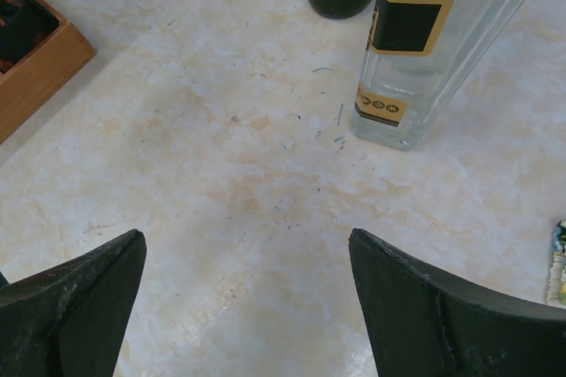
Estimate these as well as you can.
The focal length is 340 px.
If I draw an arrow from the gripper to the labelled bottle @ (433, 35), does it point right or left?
right
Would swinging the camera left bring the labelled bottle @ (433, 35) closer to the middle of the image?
no
